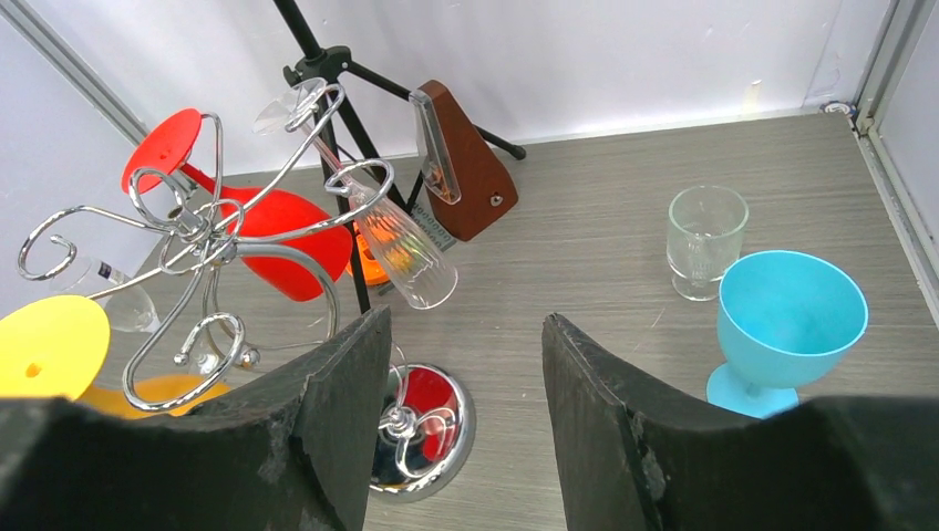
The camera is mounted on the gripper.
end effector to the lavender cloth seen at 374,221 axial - Not in view.
